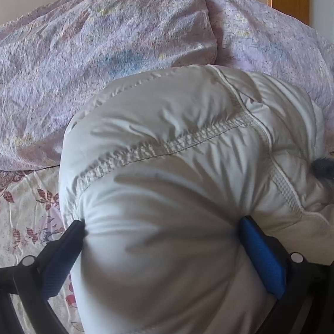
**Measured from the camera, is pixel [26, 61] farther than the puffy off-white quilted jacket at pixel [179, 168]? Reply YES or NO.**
YES

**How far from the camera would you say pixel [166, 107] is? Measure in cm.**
Estimated at 11.4 cm.

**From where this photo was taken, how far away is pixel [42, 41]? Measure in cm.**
I'd estimate 18.4 cm.

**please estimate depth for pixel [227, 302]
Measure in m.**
It's about 0.073 m away.

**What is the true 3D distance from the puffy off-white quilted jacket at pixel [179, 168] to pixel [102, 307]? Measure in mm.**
About 88 mm.

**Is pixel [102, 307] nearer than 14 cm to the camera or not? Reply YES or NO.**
YES

